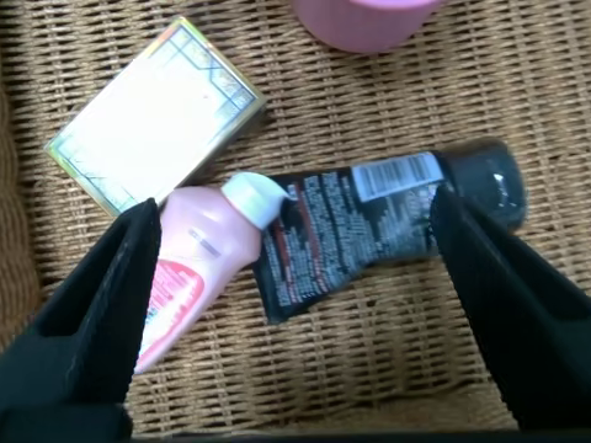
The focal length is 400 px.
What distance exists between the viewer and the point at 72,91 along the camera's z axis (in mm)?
209

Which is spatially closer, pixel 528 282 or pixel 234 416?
pixel 528 282

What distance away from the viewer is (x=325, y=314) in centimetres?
22.0

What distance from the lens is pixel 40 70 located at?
0.681 feet

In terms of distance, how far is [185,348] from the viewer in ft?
0.694

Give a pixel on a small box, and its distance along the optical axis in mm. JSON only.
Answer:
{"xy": [154, 117], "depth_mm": 193}

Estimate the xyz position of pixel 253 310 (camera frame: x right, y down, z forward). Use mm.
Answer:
(-23, 49, 216)

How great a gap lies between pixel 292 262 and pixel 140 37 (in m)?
0.151

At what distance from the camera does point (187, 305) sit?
18.4 cm

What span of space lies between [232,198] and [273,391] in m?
0.110

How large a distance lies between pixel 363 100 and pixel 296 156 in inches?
1.97

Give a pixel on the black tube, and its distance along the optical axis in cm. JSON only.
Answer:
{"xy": [371, 222], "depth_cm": 18.7}

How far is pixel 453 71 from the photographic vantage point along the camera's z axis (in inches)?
9.19

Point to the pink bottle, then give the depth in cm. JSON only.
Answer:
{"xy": [185, 277], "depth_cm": 18.3}

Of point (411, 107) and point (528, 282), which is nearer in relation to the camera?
point (528, 282)

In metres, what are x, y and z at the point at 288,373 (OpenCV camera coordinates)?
(-0.004, 0.083, 0.217)

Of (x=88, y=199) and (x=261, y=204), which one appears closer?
(x=261, y=204)

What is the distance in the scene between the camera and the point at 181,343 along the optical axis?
0.211 meters

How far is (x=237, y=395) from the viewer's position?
213 mm

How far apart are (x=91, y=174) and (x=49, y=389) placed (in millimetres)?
152
